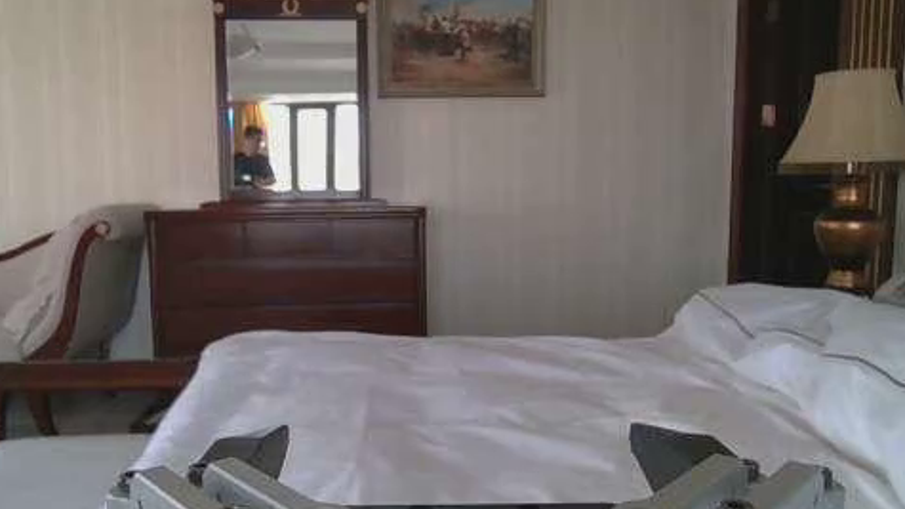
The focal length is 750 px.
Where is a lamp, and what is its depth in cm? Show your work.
Pixel: (856, 134)
Edge pixels: (819, 245), (892, 71)
Size in pixels = sqrt((892 - 819)**2 + (245 - 71)**2) = 189 px
Actual size ~ 58.4 cm
Depth = focal length * actual size / size in pixels = 750 * 58.4 / 189 = 231.7 cm
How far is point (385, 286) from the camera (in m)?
3.174
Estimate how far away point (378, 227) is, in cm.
315.5
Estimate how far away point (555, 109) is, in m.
3.628
